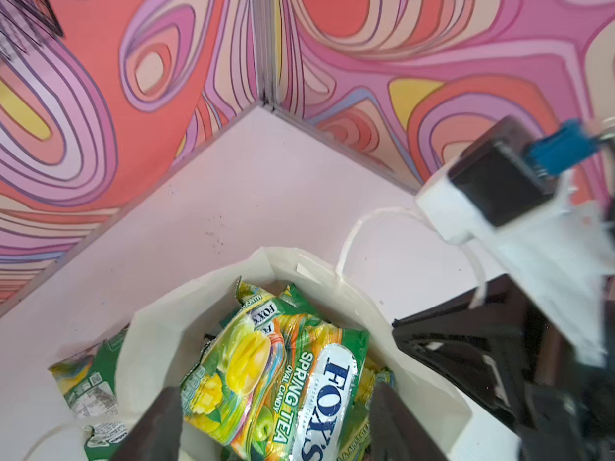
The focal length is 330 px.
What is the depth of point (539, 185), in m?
0.13
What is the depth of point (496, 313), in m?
0.17
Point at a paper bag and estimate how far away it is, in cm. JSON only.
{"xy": [170, 325], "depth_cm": 29.4}
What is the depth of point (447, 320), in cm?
19.3
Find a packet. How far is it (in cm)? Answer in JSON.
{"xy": [269, 389], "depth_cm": 27.7}
